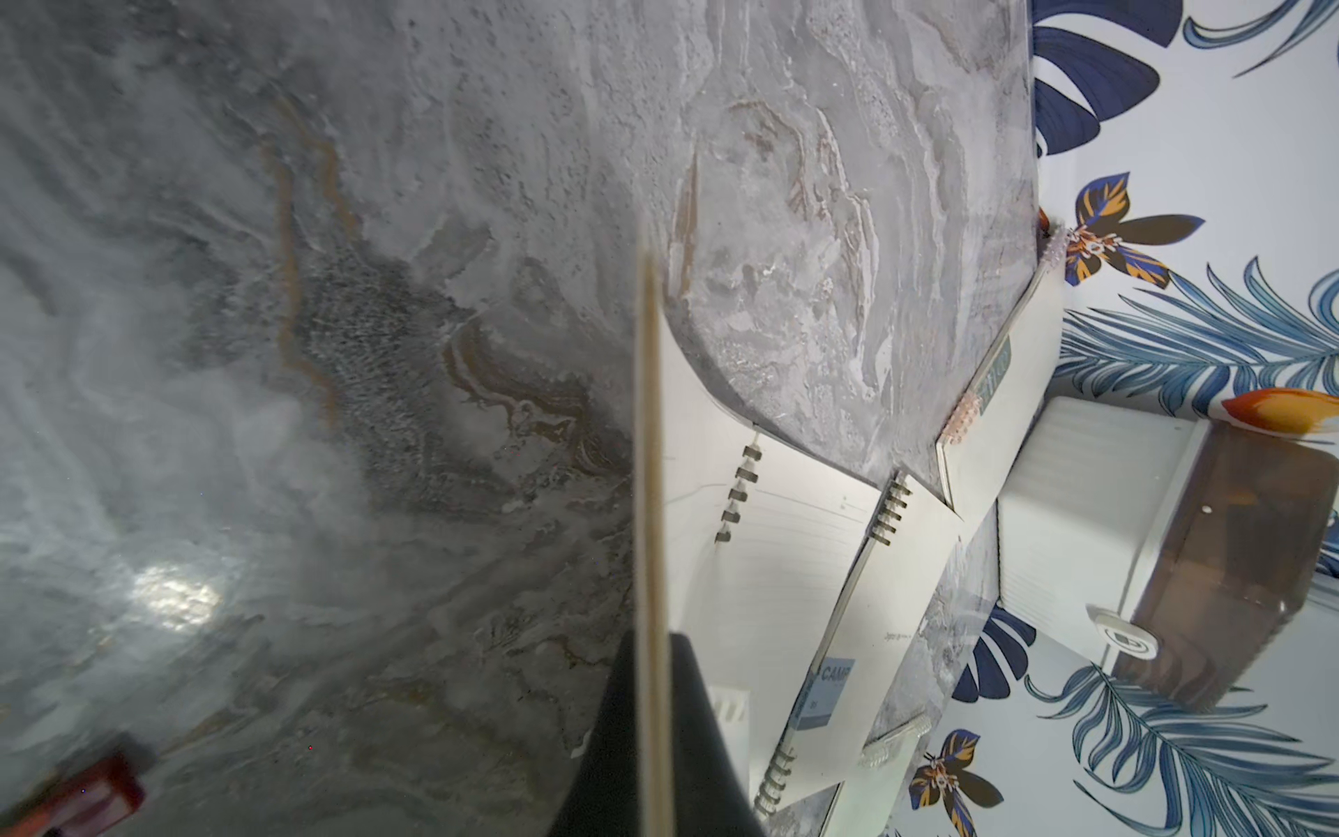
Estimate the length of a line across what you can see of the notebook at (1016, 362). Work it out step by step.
Actual size ≈ 27.0 cm
Opposite edges: (950, 506), (1063, 263)
Size in pixels = √((1063 − 950)² + (506 − 263)²) = 268 px
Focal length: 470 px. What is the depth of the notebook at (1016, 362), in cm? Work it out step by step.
Distance from the camera = focal length × actual size / size in pixels = 470 × 27.0 / 268 = 47.4 cm
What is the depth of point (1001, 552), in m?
0.625
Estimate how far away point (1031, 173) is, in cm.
38.0
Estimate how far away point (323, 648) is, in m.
0.135
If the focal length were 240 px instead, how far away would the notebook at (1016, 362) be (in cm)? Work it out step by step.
Distance from the camera = focal length × actual size / size in pixels = 240 × 27.0 / 268 = 24.2 cm
